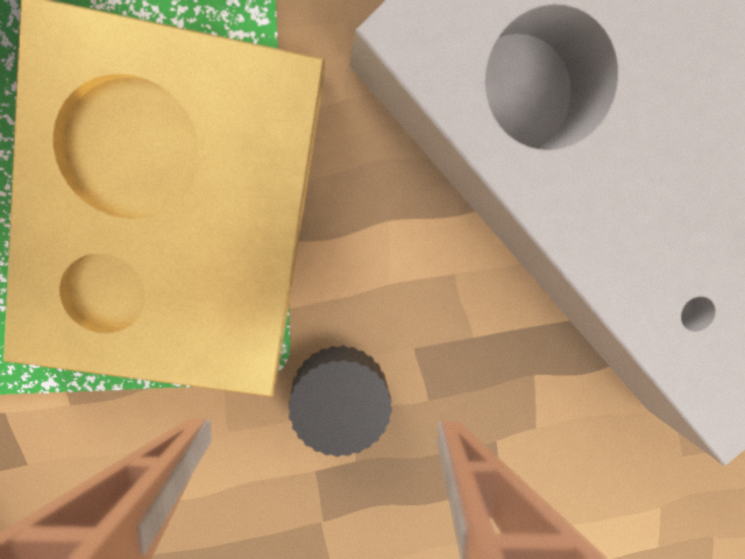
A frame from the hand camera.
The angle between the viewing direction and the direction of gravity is 12°.
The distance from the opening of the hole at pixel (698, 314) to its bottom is 0.7 cm.
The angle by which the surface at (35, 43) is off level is 0°.
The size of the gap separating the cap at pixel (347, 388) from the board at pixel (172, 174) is 0.5 cm.
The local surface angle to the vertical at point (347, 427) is 90°.
